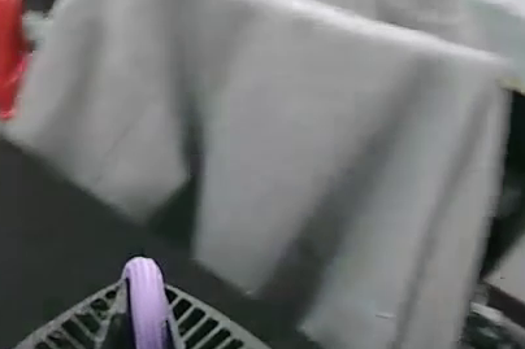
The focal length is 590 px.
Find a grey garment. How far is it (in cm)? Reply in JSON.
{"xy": [342, 131], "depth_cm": 64.9}
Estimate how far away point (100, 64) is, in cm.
69.1
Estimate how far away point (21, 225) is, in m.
0.571
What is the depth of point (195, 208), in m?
0.783
